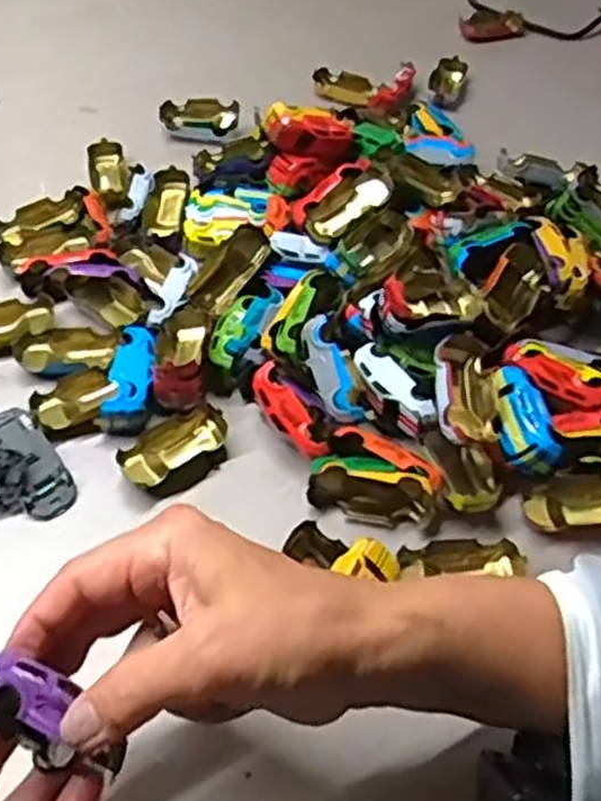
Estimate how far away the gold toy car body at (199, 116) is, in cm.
68.9
